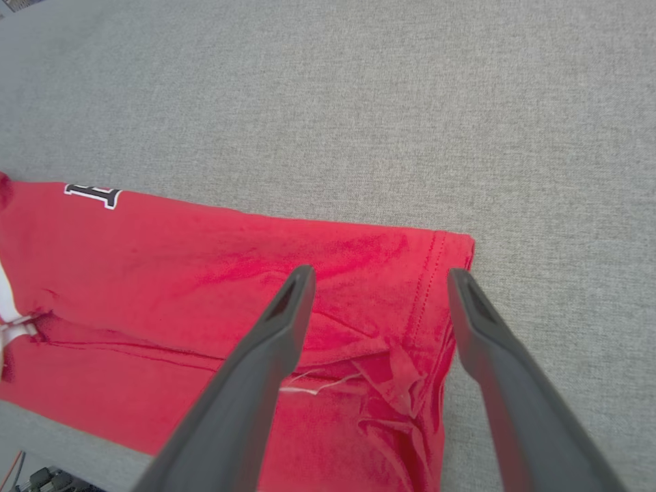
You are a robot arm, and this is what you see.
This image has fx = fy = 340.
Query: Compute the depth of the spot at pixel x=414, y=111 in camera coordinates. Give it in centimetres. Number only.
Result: 19.5
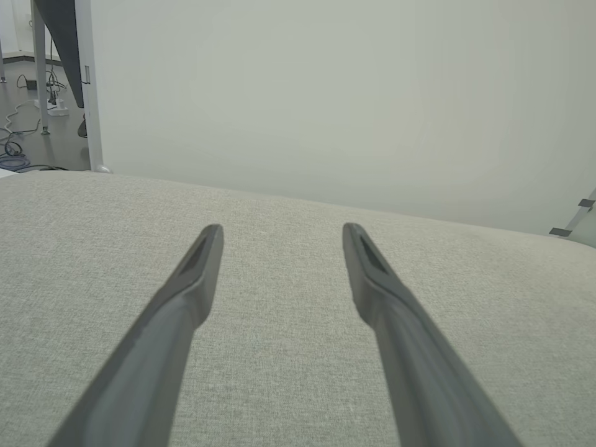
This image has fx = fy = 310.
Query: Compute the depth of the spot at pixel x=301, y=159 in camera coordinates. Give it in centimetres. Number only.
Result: 67.6
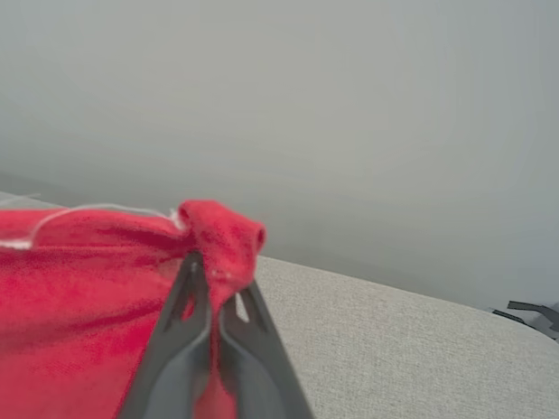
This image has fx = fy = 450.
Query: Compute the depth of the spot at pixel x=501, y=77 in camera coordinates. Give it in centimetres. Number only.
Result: 47.7
